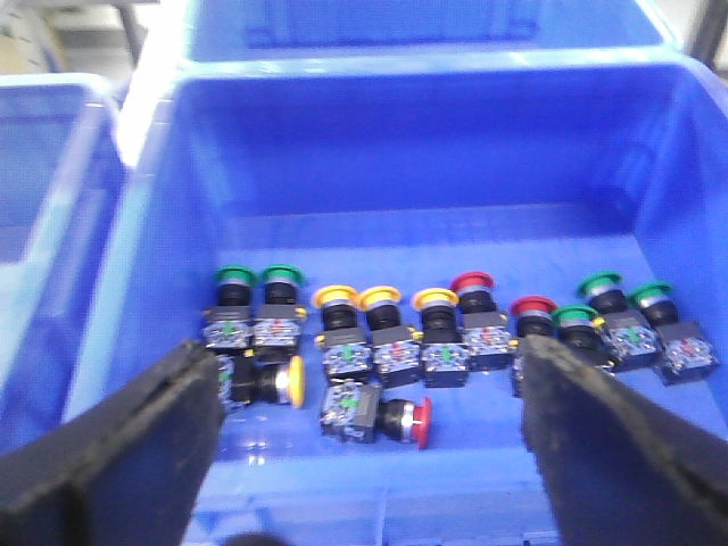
The 3D distance between the spot at (x=544, y=378) and the spot at (x=636, y=171) comes to 48.7 cm.
The depth of the spot at (x=544, y=378) is 10.0 cm.
The spot at (x=290, y=323) and the spot at (x=191, y=123) are 17.9 cm apart.
From the viewpoint of this photo, the spot at (x=636, y=171) is 52.4 cm away.
A straight line from the spot at (x=324, y=512) to the spot at (x=427, y=518) would be 5.8 cm long.
The depth of the spot at (x=562, y=139) is 50.2 cm.
